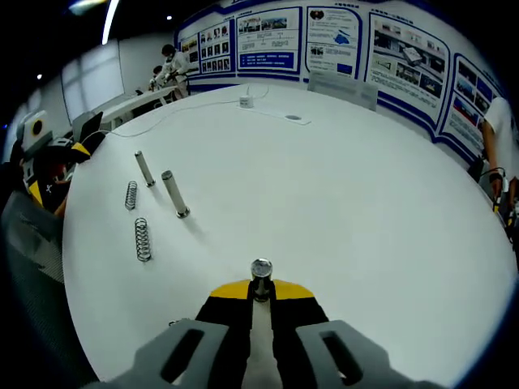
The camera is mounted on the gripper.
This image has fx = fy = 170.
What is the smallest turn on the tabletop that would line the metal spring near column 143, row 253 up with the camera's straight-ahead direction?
32 deg
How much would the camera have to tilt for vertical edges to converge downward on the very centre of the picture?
46 deg
